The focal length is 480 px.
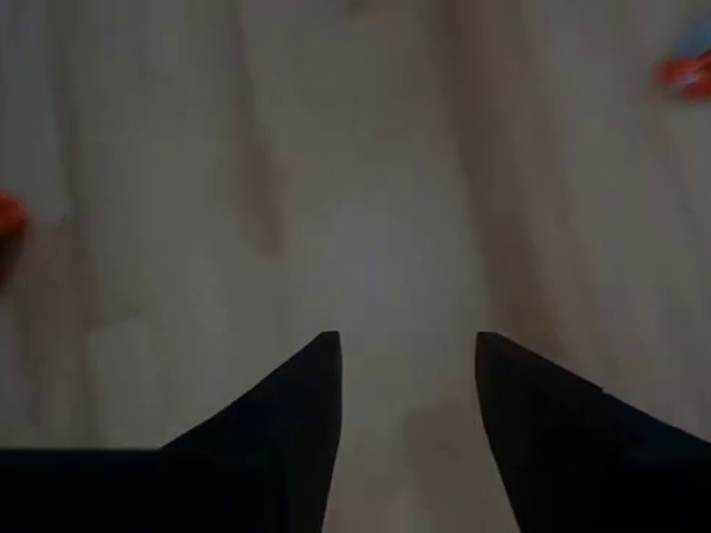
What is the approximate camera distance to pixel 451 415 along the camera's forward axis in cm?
26.0

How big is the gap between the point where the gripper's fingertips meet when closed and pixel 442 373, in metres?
0.163

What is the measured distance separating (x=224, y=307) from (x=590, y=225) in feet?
0.705

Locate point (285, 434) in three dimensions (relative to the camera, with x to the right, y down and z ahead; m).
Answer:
(-0.009, 0.021, 0.061)

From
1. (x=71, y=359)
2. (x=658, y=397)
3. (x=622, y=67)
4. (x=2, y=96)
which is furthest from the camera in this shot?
(x=2, y=96)

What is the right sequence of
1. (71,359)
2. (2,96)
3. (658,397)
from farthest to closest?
(2,96)
(71,359)
(658,397)

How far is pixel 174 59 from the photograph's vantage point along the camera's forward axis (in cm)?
32.1

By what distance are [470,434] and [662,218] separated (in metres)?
0.155

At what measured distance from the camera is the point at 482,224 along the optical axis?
0.269 m

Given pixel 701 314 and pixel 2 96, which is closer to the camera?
pixel 701 314

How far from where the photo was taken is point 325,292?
282 millimetres

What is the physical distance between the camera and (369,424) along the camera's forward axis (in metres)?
0.268

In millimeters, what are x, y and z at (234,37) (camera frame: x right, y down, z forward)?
(-78, -149, 314)

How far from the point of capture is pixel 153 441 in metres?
0.291

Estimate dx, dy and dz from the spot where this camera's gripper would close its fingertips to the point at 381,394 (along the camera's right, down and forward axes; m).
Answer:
(0.001, 0.052, 0.160)

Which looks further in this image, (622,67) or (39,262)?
(39,262)

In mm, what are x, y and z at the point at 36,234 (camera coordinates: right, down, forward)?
(-213, -21, 325)

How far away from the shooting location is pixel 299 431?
6.5cm

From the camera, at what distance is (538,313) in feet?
0.845

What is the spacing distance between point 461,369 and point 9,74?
36.9cm

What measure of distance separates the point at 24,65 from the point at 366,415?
338 mm

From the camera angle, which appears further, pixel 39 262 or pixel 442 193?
pixel 39 262

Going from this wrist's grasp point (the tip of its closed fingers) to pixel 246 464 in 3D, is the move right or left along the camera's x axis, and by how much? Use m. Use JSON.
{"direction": "left", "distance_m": 0.024}

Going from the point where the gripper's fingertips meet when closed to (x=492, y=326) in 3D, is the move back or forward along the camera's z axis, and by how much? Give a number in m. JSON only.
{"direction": "forward", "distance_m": 0.153}

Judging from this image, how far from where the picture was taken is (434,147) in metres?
0.280

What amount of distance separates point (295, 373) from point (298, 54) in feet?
0.887

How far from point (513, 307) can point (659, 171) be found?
0.108 meters
